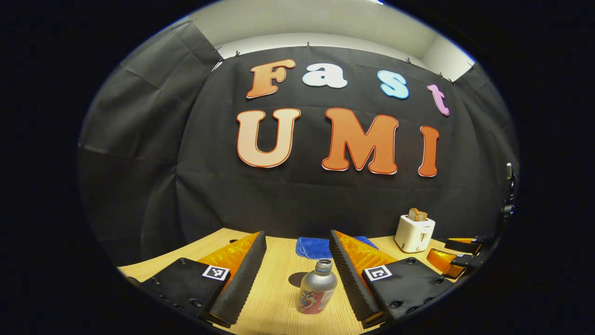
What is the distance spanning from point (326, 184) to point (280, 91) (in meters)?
0.520

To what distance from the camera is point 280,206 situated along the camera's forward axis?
22.56 inches

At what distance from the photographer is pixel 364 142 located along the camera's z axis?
537mm

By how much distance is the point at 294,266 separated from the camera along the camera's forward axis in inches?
14.45

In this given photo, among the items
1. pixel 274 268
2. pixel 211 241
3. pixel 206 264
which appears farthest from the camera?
pixel 211 241

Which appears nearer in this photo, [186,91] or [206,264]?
[206,264]

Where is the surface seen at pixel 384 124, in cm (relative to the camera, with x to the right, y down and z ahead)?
(37.4, -22.1, 53.4)

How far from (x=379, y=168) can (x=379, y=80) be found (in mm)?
553

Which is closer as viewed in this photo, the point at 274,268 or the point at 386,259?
the point at 386,259

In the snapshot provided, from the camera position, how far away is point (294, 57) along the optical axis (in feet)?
2.078

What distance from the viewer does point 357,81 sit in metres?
0.575

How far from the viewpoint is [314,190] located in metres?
0.561

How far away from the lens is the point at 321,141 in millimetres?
560

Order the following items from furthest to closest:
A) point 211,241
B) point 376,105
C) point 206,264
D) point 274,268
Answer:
point 376,105 → point 211,241 → point 274,268 → point 206,264

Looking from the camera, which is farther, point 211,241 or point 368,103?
point 368,103

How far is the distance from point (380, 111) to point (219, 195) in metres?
0.833

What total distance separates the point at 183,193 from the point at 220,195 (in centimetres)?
21.5

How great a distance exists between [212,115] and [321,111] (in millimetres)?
522

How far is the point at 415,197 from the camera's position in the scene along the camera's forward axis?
51.1 cm

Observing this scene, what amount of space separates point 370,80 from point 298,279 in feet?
3.221

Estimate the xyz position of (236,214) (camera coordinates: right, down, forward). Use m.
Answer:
(-0.264, 0.217, 0.582)

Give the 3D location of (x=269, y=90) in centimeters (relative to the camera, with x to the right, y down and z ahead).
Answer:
(-13.2, -43.3, 61.4)

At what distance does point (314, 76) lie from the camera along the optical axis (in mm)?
595
